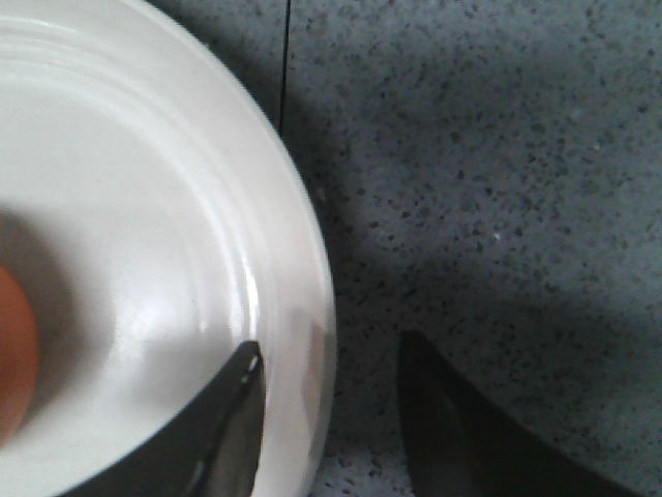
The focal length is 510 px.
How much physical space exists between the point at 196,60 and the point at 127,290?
0.070 metres

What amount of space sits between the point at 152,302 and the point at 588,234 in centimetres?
13.3

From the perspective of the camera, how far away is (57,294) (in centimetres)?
15.4

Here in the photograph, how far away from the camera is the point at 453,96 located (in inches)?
6.13

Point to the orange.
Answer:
(13,351)

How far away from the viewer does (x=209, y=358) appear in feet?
0.497

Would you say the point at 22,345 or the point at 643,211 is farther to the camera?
the point at 643,211

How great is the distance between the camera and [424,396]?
8.9cm

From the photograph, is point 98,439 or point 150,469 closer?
point 150,469

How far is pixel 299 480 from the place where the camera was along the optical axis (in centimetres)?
12.9

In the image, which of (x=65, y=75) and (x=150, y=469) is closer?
(x=150, y=469)

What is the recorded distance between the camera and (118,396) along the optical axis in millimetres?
152

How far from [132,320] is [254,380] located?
0.238ft

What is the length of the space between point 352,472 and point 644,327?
0.323 ft

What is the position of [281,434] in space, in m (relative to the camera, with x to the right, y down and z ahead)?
(-0.012, 0.053, 0.137)

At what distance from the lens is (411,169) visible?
15.6 cm

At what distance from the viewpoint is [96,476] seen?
0.067 metres

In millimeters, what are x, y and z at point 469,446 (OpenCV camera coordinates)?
(19, 29, 71)
